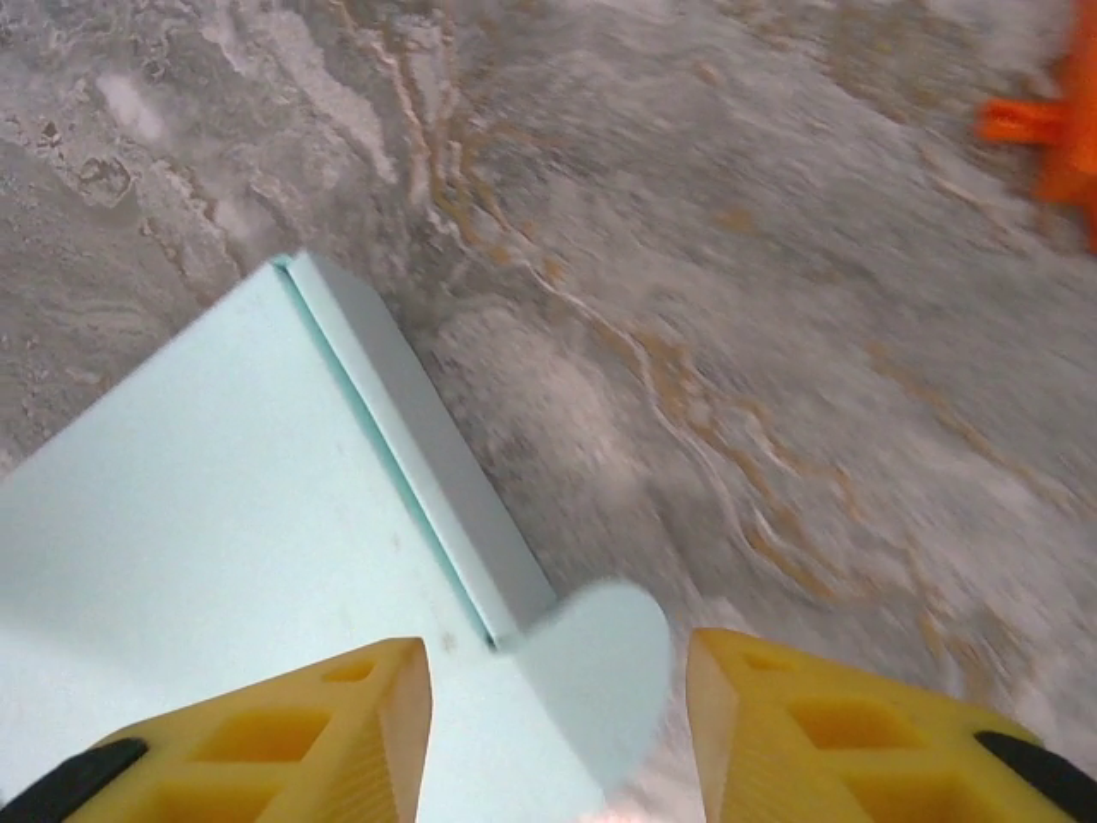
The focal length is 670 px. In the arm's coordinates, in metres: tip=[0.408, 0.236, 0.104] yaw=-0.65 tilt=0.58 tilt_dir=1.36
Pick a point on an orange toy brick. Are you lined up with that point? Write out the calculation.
Orange toy brick: pixel (1065, 124)
Spot straight below the gripper: (623, 593)
Error right in the picture ~ 0.095 m
Error up in the picture ~ 0.098 m
Picture right, in the arm's axes = (cos(yaw), sin(yaw)) = (cos(-0.65), sin(-0.65)) = (0.796, -0.605)
Picture up, in the arm's axes = (-sin(yaw), cos(yaw)) = (0.605, 0.796)
Move = error right * picture right + error up * picture up = 0.095 * (0.796, -0.605) + 0.098 * (0.605, 0.796) = (0.135, 0.021) m
New position = tip + move = (0.408, 0.236) + (0.135, 0.021) = (0.543, 0.257) m
Distance to move = sqrt(0.135**2 + 0.021**2) = 0.137 m
Lined up (within 0.02 m)? 0.137 >= 0.02, so no
